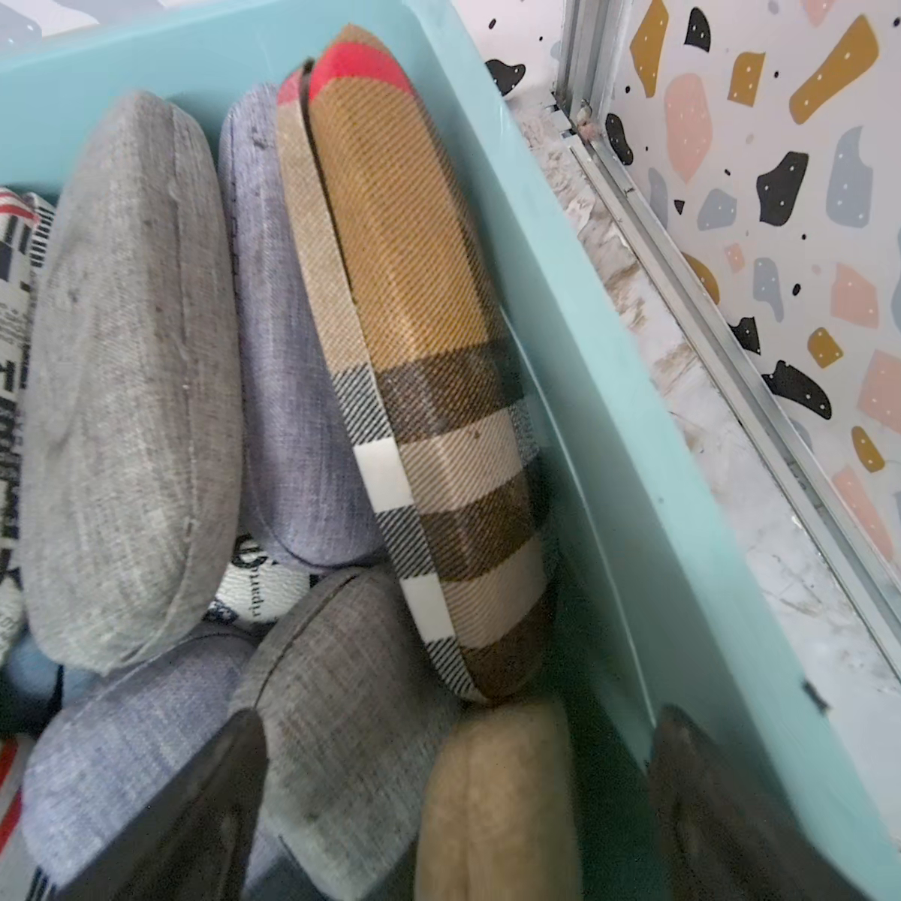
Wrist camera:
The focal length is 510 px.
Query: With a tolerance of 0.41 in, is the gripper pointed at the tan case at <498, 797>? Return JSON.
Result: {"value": false}
